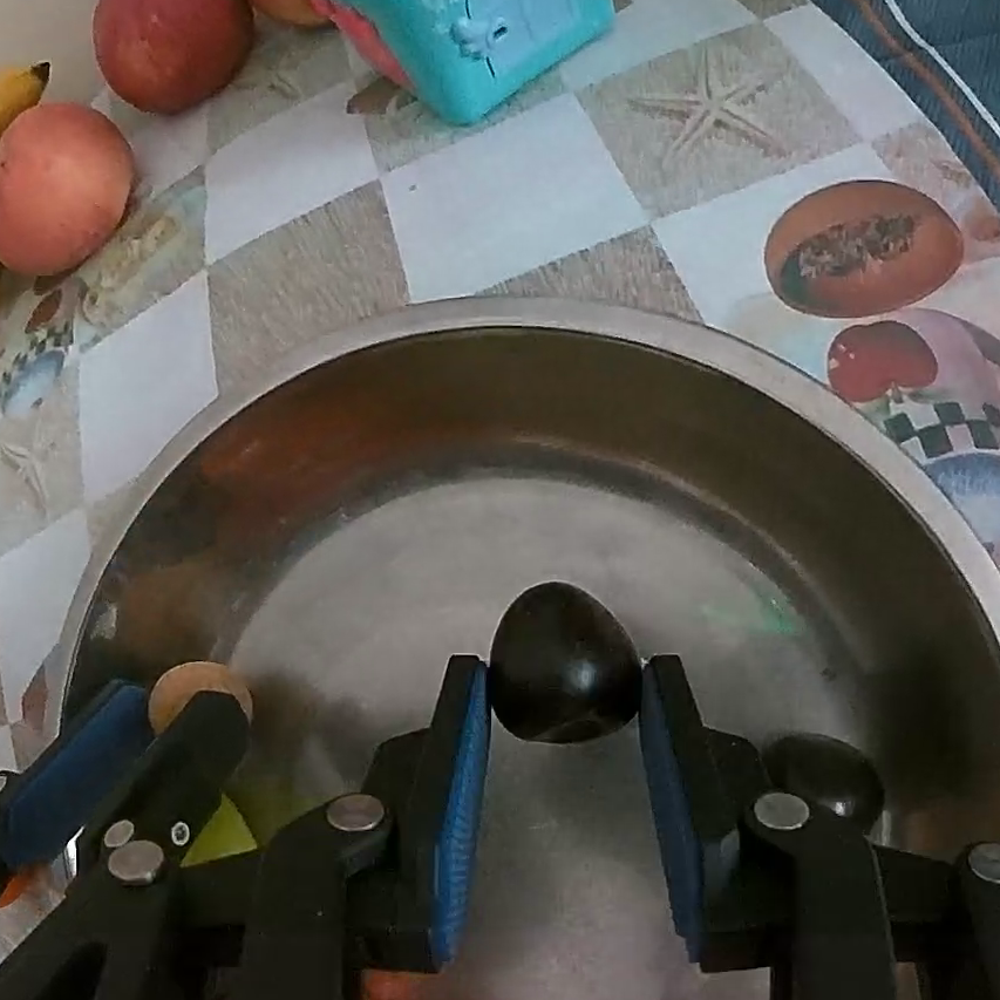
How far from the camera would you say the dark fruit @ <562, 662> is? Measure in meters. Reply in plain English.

From the viewpoint of this photo, the dark fruit @ <562, 662> is 0.113 meters away.

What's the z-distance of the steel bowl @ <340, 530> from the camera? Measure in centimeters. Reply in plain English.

From the lens, the steel bowl @ <340, 530> is about 17.2 centimeters away.

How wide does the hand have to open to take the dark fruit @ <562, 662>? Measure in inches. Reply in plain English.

The breadth of the dark fruit @ <562, 662> is about 1.0 inches.

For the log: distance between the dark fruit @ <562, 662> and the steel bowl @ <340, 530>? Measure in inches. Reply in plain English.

The vector from the dark fruit @ <562, 662> to the steel bowl @ <340, 530> has a length of 3.2 inches.

